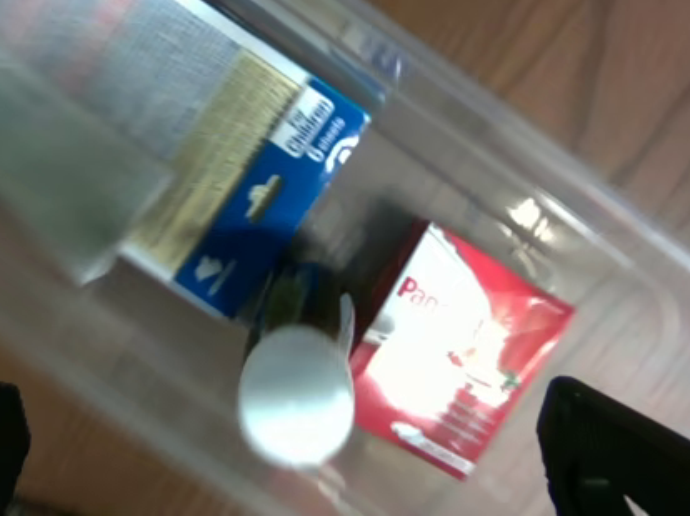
1. How wide should I open the fingers to get around the shiny red Panadol box?
Options: 0.071 m | 0.025 m | 0.042 m
0.071 m
2. Okay, the shiny red Panadol box versus the white cap: which one's closer to the camera?
Options: the white cap | the shiny red Panadol box
the white cap
3. How much is the width of the white cap?
Options: 0.062 m | 0.029 m
0.029 m
